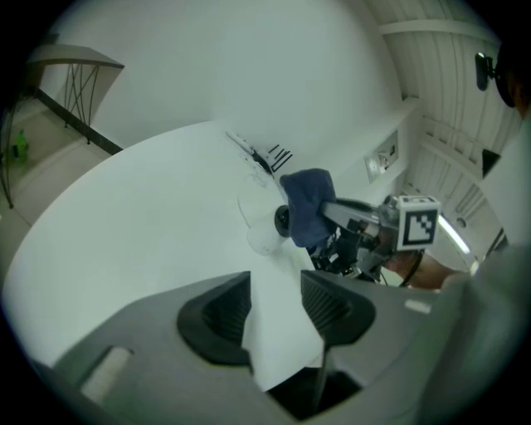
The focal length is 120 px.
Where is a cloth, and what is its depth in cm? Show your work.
Position in the image: (309, 203)
Edge pixels: (304, 169), (318, 247)
Size in the image = √((318 - 304)² + (247 - 169)²) = 79 px
Physical size ≈ 15.2 cm
Distance from the camera = focal length · physical size / size in the image = 120 · 15.2 / 79 = 23.1 cm
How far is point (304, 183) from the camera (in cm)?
21.8
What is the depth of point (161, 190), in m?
0.17
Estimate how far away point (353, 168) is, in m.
1.08
